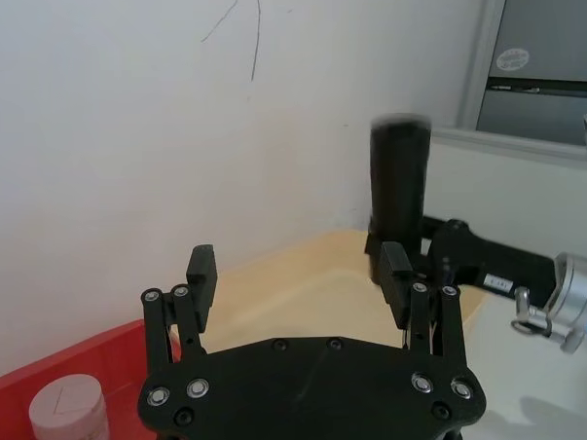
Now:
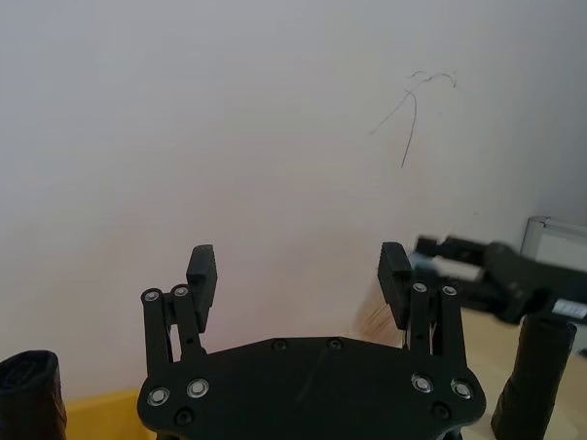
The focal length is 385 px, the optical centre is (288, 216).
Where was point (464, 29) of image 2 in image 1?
out of view
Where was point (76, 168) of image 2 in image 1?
out of view
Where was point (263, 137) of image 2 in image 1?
[42, 49]
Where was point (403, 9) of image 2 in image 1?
out of view
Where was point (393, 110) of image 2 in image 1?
[231, 6]
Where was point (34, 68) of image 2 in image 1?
out of view
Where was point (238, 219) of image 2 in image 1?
[34, 164]
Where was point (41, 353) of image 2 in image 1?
out of view
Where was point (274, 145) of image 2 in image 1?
[63, 60]
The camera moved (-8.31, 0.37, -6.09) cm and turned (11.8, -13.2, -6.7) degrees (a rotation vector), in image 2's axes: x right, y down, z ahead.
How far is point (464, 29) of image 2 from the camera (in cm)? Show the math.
Match in image 1: out of view, so can't triangulate
Estimated depth ~ 55.1 cm
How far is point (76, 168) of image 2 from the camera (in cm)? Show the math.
Match in image 1: out of view, so can't triangulate
Estimated depth ~ 35.7 cm
